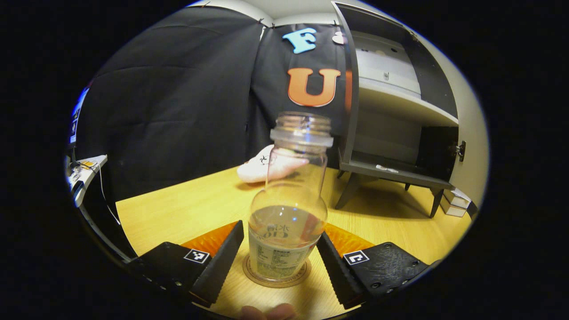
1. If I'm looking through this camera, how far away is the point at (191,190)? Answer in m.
Approximately 0.332m.
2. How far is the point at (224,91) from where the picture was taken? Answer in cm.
68.7cm or so.
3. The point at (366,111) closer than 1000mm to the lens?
yes
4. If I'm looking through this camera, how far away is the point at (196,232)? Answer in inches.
The depth is 7.8in.
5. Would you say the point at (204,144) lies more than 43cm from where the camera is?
yes
